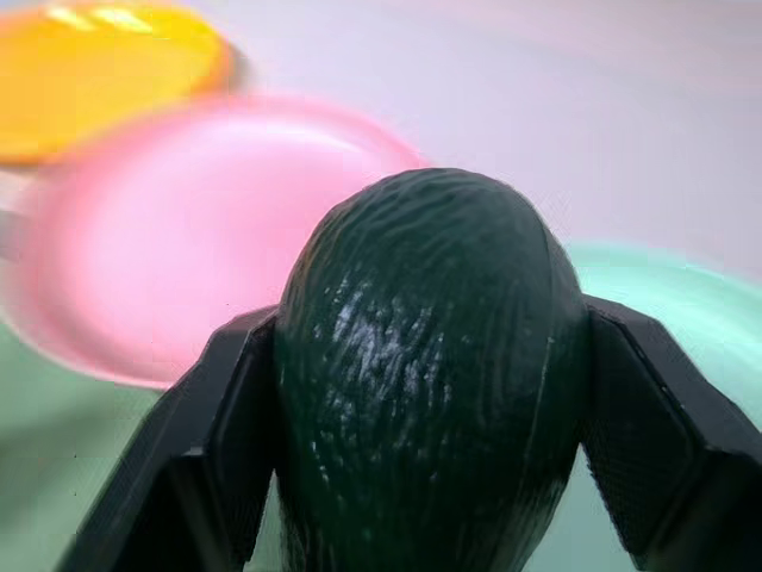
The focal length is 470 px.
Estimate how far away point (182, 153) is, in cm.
26.9
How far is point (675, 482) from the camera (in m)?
0.061
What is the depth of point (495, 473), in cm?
6.2
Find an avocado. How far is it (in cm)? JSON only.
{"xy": [432, 344], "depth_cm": 6.3}
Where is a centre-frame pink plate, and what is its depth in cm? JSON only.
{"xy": [141, 268], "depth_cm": 22.3}
